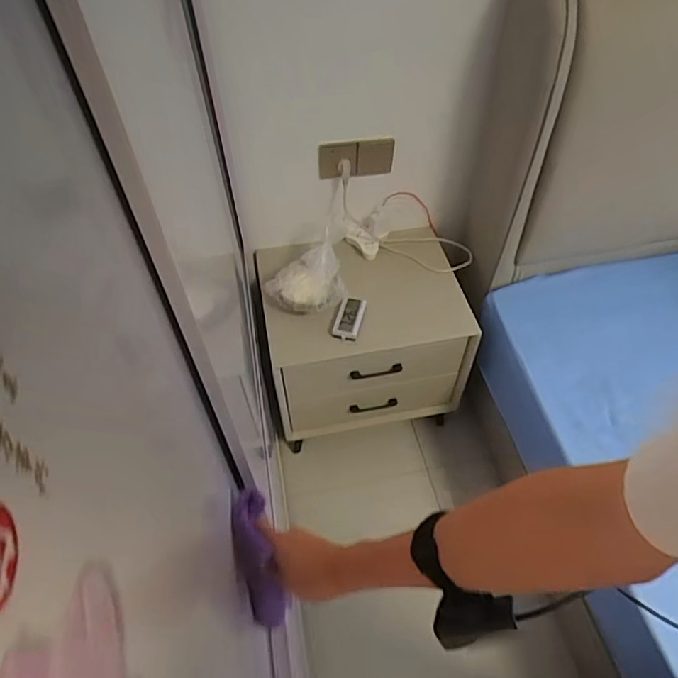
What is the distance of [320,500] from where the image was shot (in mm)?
1449

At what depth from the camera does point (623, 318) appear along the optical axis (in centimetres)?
121.4

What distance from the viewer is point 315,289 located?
1.164m

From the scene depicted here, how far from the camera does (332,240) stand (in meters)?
1.197

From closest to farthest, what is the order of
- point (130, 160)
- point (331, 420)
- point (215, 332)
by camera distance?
point (130, 160) < point (215, 332) < point (331, 420)

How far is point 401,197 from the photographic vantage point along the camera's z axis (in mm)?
1320

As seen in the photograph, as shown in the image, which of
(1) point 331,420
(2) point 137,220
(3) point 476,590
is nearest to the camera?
(2) point 137,220

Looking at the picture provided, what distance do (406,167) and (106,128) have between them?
3.504 ft

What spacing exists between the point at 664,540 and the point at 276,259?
3.611 ft

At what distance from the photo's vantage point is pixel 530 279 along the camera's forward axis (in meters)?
1.284

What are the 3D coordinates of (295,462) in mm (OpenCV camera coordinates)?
(-120, 340, 1438)

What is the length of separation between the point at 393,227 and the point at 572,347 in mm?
523

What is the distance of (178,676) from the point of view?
69.1 cm

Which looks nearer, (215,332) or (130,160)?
(130,160)

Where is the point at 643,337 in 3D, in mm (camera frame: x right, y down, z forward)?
(688, -2, 1183)

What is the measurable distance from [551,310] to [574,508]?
90.8 centimetres

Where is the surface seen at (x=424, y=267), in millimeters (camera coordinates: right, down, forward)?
(210, -175, 1285)

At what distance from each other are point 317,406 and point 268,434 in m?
0.166

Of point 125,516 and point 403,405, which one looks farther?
point 403,405

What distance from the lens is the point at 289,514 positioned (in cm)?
143.7

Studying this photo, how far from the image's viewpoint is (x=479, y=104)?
1.133 meters

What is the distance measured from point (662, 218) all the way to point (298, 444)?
1.078 m
